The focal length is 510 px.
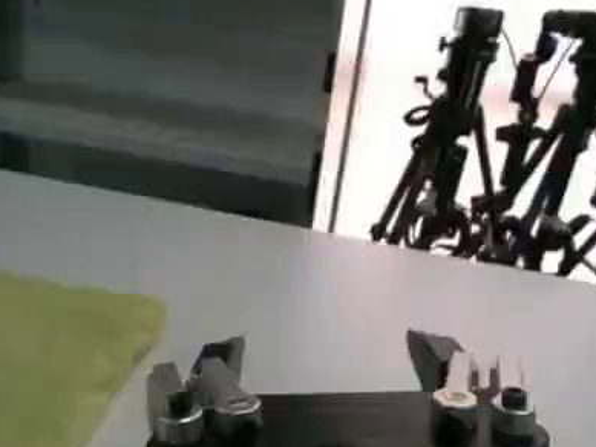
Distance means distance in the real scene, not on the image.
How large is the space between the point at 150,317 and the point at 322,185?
99.4cm

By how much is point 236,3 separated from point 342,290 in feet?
3.321

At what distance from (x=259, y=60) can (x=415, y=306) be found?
0.994 meters

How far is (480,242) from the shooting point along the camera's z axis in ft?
3.612

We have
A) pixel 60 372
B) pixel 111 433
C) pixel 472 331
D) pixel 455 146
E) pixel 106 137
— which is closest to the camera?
pixel 111 433

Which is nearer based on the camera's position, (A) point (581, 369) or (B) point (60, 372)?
(B) point (60, 372)

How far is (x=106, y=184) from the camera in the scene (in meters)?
1.450

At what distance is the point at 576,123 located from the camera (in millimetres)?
1015

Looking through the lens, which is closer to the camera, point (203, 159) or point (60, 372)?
point (60, 372)

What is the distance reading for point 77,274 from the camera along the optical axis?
42.5 cm

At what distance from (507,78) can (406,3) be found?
0.322 metres

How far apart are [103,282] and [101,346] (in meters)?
0.085

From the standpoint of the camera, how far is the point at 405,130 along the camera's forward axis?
52.93 inches

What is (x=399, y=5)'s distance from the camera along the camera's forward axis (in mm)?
1294

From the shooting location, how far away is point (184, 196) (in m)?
1.417

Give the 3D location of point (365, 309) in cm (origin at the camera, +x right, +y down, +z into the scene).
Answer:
(5.7, 7.3, 42.5)

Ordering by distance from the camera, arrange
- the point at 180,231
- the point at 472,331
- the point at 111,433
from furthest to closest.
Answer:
the point at 180,231 → the point at 472,331 → the point at 111,433

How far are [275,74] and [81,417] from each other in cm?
111.7

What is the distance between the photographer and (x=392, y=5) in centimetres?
128.8

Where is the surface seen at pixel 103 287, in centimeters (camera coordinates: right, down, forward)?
(-15.6, 5.1, 41.2)

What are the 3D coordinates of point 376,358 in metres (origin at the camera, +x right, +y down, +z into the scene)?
(0.057, 0.099, 0.366)

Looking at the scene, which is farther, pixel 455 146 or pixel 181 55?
pixel 181 55

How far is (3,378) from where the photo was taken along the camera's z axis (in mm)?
307
